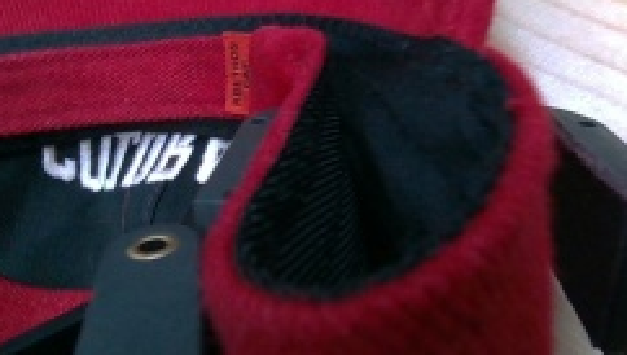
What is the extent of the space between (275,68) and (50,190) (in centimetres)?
6.2

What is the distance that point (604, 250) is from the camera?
0.234 feet

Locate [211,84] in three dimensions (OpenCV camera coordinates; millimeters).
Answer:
(-21, -20, 119)

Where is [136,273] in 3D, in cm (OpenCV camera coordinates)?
(-2.0, 1.1, 6.6)

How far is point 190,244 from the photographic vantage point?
7.1 cm

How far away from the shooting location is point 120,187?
129 mm

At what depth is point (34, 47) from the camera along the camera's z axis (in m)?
0.115

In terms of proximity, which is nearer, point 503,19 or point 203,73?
point 203,73

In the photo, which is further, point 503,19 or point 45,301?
point 503,19

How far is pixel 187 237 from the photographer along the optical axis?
0.237 feet

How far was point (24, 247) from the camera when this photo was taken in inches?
4.94

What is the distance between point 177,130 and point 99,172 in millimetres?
20

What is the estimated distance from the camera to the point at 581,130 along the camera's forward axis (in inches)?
3.26

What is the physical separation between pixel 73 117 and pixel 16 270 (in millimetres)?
33

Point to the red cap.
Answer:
[395, 250]

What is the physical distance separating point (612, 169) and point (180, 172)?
0.290ft

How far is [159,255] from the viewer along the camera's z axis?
0.228 feet
